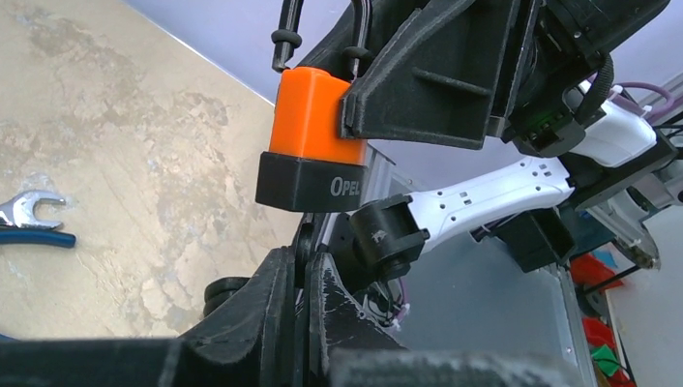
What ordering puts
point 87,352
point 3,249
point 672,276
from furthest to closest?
1. point 672,276
2. point 3,249
3. point 87,352

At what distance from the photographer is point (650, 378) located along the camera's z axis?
84.29 inches

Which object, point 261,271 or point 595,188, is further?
point 595,188

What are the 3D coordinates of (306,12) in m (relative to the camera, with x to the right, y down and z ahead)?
(-0.056, -0.284, 0.647)

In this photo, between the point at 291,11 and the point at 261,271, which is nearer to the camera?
the point at 261,271

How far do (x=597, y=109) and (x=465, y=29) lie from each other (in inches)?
6.48

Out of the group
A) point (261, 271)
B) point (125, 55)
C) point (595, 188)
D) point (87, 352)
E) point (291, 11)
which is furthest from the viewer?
point (125, 55)

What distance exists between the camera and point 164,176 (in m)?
0.507

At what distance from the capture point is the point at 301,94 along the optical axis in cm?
12.1

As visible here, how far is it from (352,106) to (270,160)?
0.095 ft

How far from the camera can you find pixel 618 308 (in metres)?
2.417

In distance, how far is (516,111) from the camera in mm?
287

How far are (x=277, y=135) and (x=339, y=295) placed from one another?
0.173 feet

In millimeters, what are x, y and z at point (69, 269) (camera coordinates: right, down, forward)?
(-263, 73, 388)

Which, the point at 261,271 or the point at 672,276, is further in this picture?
the point at 672,276

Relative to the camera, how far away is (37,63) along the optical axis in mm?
490

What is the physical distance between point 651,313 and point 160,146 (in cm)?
260.3

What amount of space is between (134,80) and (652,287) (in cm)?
263.8

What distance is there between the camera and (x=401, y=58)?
13.5 cm

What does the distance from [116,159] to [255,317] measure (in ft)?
1.562

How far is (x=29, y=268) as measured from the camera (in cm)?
37.0

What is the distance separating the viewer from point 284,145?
0.123 m

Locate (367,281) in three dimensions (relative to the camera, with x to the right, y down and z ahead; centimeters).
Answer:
(3.1, 10.7, 51.0)
